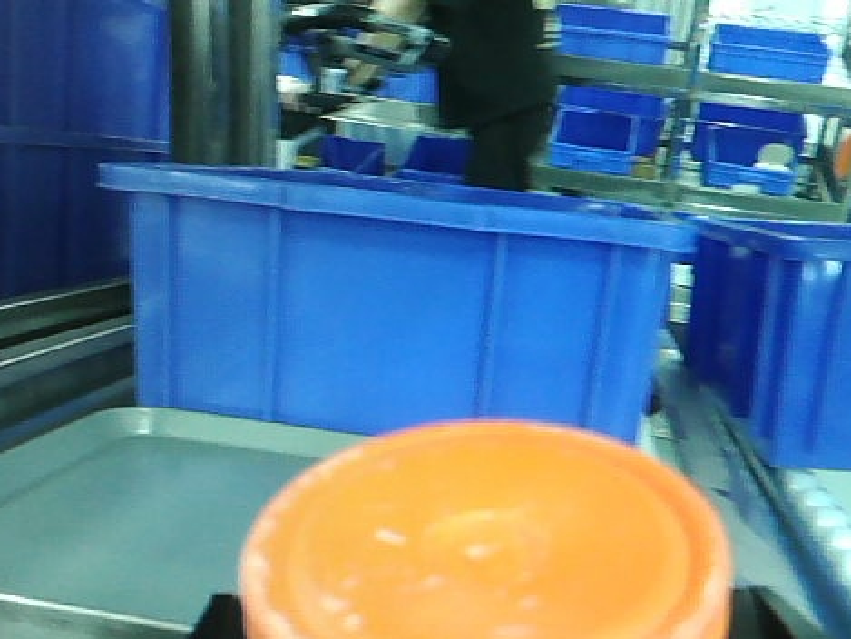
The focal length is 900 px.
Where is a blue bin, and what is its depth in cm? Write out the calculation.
Position in the image: (360, 304)
Endpoints: (135, 279), (656, 336)
Span in the image = √((656 - 135)² + (336 - 279)²) = 524 px
Actual span ≈ 32.2 cm
Depth = focal length · actual span / span in the image = 900 · 32.2 / 524 = 55.3 cm
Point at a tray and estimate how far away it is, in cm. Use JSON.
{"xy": [122, 512], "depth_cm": 45.4}
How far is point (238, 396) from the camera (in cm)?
57.5
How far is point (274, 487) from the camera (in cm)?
50.3
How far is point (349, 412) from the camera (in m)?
0.571
